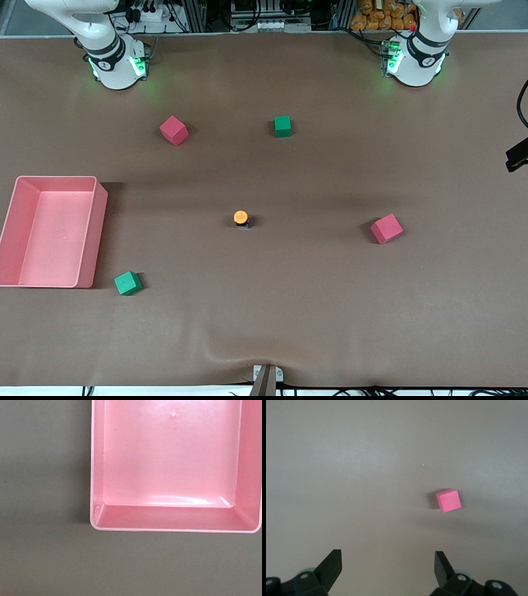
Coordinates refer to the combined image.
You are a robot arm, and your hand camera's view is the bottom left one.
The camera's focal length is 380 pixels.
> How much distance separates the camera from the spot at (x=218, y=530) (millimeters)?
548 millimeters, roughly.
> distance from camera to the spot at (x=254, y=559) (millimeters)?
About 655 millimeters from the camera.
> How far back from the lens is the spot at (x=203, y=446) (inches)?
I'd estimate 24.0 inches.
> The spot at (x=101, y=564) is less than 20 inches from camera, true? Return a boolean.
False
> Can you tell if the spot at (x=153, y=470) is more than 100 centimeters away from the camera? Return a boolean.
False
